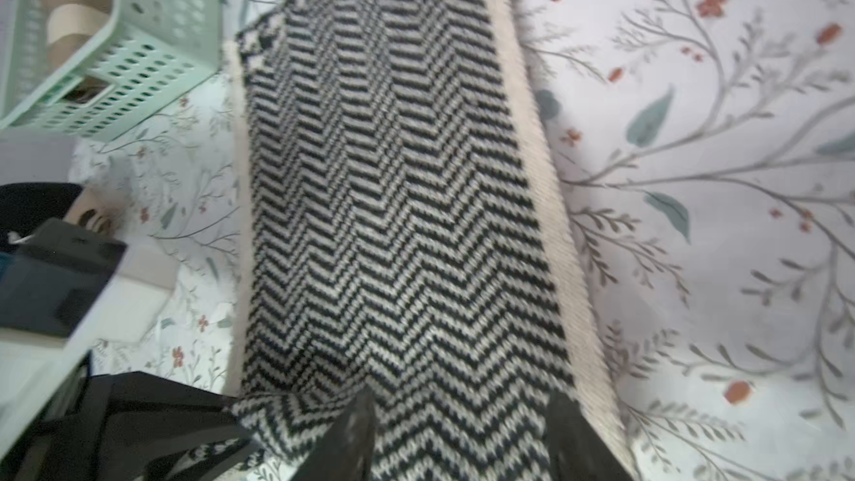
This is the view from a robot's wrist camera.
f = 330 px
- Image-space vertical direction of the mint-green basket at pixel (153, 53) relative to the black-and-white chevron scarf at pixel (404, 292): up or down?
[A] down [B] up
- B
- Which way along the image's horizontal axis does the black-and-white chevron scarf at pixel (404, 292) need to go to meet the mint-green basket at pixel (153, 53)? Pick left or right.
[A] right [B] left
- B
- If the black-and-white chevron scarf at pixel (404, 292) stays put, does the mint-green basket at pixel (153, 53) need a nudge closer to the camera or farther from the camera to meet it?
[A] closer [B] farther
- A
